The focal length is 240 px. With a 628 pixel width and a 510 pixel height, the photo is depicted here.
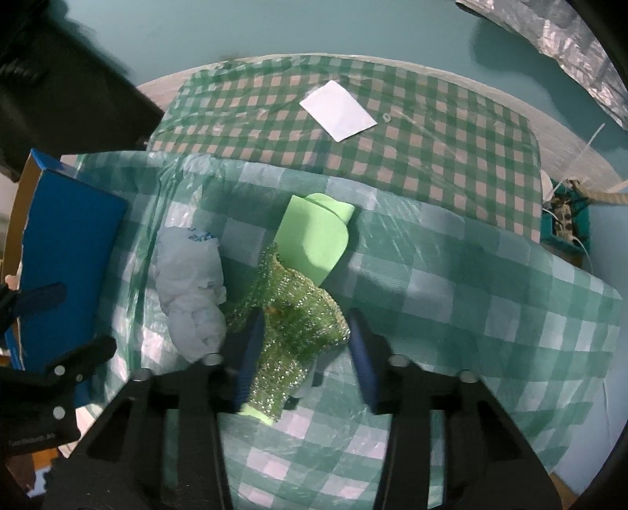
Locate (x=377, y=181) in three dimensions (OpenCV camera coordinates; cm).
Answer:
(15.8, -15.6, 48.5)

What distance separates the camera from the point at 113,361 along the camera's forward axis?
0.625ft

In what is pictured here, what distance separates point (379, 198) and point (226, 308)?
5.25 inches

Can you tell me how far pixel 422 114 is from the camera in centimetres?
48.2

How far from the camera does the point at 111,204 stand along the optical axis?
187mm

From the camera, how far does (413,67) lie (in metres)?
0.457

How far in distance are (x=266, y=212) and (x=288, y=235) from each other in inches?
1.16

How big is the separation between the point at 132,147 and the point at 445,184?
119.1 cm

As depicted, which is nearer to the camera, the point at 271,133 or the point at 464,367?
the point at 464,367

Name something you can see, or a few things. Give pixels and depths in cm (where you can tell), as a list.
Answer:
- blue cardboard box (67,243)
- glittery green scourer (298,314): 12.3 cm
- crumpled pale plastic bag (188,290): 13.1 cm
- white card (338,110): 51.5 cm

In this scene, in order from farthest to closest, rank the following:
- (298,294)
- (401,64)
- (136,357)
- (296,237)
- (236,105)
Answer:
(236,105), (401,64), (136,357), (296,237), (298,294)

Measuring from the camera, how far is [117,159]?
0.734 feet

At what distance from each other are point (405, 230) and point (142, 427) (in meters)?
0.170

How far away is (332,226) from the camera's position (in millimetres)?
148

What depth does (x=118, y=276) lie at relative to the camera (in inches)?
7.84

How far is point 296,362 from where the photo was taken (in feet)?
0.406

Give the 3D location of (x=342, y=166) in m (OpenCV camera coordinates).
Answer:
(0.083, -0.190, 0.500)

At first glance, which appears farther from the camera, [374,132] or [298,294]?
[374,132]
